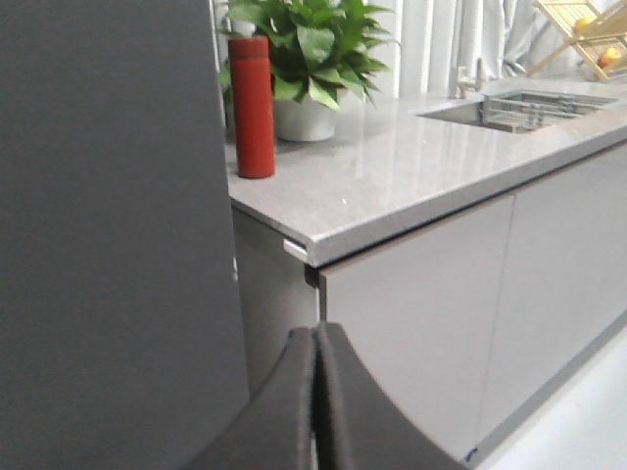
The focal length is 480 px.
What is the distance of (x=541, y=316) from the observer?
1251 mm

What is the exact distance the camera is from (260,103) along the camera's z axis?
78.9 cm

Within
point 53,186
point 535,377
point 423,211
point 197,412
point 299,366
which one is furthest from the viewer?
point 535,377

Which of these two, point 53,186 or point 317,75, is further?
point 317,75

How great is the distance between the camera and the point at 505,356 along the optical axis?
3.862 ft

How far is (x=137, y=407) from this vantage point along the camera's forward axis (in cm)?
46.9

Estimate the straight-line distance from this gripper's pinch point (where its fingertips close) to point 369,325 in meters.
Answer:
0.681

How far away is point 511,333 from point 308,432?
3.959ft

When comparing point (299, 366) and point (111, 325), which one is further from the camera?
point (111, 325)

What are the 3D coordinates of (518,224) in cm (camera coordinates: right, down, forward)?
(41.7, 0.0, 99.9)

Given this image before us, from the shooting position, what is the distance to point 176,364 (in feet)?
1.584

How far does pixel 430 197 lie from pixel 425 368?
363 millimetres

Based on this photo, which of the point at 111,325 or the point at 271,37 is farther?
the point at 271,37

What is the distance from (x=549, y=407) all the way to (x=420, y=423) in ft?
2.448

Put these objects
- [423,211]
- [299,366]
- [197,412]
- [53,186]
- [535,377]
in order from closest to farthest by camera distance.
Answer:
[299,366]
[53,186]
[197,412]
[423,211]
[535,377]

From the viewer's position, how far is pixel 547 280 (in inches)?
47.15

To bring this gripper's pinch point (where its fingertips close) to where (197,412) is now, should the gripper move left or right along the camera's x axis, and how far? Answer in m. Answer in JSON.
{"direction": "left", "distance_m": 0.126}

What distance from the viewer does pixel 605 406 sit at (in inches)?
60.25

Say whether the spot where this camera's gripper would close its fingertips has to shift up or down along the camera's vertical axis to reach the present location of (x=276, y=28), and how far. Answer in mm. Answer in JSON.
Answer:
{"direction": "up", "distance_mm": 419}

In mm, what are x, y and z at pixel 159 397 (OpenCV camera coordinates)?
(-156, 170, 478)

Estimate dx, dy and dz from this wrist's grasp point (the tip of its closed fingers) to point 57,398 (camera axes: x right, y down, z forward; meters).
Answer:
(-0.224, 0.117, 0.298)

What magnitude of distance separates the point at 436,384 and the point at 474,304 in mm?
182

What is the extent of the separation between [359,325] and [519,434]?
37.70 inches

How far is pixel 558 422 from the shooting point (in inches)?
57.89

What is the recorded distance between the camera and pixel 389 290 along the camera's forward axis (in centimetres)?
78.3

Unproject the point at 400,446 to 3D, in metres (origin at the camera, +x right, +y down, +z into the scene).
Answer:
(0.012, 0.031, 0.068)
